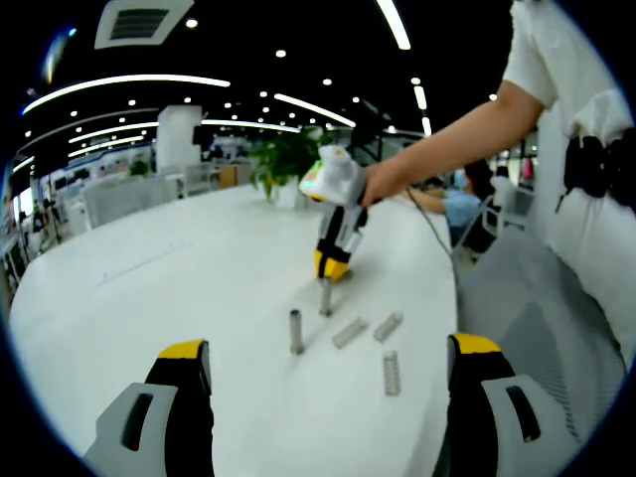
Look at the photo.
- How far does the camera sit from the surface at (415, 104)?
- 4079 mm
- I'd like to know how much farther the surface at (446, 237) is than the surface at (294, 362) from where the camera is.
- 400 mm
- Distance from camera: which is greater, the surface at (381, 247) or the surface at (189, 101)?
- the surface at (189, 101)
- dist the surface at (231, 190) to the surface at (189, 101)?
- 5181 mm
